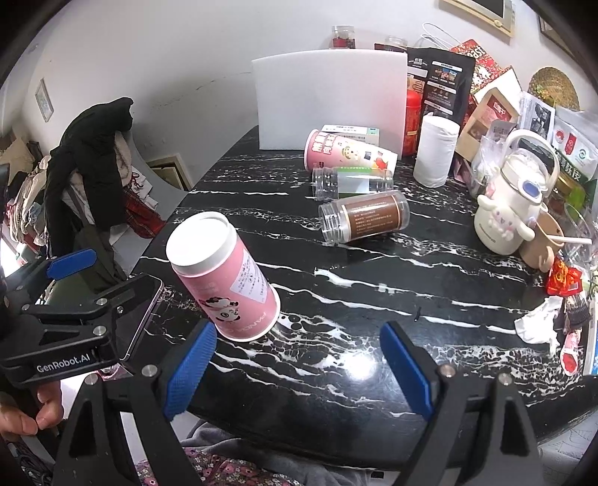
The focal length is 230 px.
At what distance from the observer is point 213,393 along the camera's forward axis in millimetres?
216

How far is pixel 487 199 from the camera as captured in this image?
22.7 cm

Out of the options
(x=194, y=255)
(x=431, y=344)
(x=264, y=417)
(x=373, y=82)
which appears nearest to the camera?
(x=194, y=255)

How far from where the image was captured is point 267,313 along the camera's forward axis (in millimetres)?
247

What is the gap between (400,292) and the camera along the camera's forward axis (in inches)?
10.42

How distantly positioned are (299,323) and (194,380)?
0.186m

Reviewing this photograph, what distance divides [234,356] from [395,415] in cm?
19.1

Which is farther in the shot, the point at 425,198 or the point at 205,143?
the point at 205,143

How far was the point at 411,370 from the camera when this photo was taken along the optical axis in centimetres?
7.5

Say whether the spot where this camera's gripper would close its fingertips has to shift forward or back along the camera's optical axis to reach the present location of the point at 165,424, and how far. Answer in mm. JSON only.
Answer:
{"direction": "back", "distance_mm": 84}

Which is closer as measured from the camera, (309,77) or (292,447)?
(292,447)

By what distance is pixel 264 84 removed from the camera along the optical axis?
416mm

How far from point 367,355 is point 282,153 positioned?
47.8cm

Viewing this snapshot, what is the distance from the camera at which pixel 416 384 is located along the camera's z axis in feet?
0.226

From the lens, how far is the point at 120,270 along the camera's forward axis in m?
0.710

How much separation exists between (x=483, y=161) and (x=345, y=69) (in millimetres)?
316

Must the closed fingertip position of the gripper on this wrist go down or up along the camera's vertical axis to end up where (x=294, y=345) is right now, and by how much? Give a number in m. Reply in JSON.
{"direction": "down", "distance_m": 0.061}

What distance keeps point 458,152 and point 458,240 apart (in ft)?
0.701

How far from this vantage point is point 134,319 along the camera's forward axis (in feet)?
0.912

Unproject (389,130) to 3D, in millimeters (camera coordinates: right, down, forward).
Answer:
(191, -266, 398)

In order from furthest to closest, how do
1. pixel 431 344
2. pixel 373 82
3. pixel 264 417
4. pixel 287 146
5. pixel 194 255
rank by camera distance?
pixel 287 146 > pixel 373 82 > pixel 431 344 > pixel 264 417 > pixel 194 255

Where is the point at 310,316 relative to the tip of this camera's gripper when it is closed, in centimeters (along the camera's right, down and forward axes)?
(1.4, 3.2, 13.4)

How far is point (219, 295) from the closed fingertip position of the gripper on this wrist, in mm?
88

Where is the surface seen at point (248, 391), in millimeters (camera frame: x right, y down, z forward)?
(-54, 145, 216)

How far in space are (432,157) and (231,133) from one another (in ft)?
2.303

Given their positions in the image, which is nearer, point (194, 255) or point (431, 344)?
point (194, 255)

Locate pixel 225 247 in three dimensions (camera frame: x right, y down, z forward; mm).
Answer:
(-55, -8, 168)
